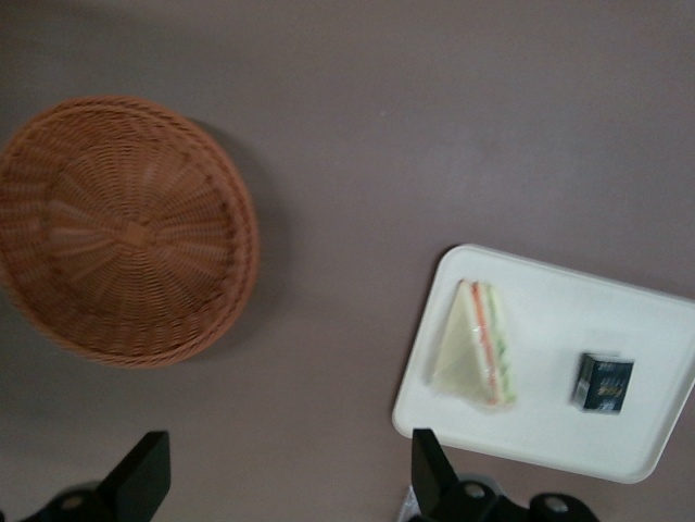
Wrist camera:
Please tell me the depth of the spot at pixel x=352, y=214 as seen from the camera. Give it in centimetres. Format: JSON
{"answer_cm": 50.1}
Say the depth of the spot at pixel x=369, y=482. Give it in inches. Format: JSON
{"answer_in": 22.6}
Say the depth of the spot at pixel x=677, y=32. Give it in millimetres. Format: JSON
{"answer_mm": 468}
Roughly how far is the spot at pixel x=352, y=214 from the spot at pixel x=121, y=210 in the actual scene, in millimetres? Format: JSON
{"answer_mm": 269}
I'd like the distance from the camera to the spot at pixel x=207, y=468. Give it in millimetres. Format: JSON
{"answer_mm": 564}
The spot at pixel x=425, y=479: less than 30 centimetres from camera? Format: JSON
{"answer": true}
